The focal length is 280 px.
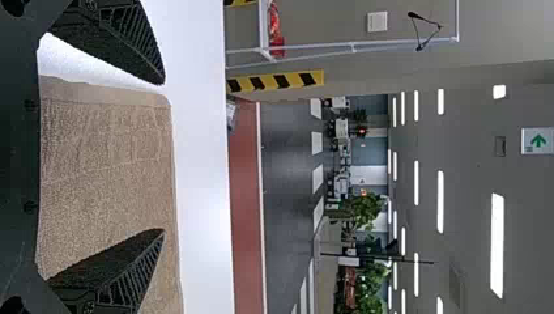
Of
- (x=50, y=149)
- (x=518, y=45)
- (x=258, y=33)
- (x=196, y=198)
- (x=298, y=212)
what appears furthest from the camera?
(x=298, y=212)

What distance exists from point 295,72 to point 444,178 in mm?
5045

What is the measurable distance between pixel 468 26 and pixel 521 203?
2.347 metres

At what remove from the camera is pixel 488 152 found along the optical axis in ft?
12.445

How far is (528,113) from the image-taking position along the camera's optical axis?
9.424 feet

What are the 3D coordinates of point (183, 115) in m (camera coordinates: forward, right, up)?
(0.362, -0.120, 0.051)

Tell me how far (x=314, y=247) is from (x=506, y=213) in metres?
4.181

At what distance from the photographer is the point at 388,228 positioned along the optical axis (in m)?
10.588

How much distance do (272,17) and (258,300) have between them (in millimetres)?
2862

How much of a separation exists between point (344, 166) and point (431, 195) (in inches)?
188.58

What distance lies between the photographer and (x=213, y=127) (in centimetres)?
43.6

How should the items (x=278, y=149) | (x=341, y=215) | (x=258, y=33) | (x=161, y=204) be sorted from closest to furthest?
(x=161, y=204) → (x=258, y=33) → (x=278, y=149) → (x=341, y=215)

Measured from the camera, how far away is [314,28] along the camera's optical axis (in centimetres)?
198.5

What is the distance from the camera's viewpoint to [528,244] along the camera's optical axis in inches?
114.57

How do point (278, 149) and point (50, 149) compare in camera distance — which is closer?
point (50, 149)

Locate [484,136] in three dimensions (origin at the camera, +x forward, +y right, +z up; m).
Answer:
(3.905, 2.882, 0.266)

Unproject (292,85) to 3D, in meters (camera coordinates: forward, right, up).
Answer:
(2.075, 0.109, 0.513)

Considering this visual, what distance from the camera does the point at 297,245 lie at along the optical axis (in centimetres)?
511.3

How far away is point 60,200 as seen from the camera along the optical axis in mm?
205

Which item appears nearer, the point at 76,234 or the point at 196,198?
the point at 76,234

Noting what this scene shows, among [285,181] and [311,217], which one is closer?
[285,181]

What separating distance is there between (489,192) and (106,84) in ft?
15.235

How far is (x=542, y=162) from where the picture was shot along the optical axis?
2.659 m
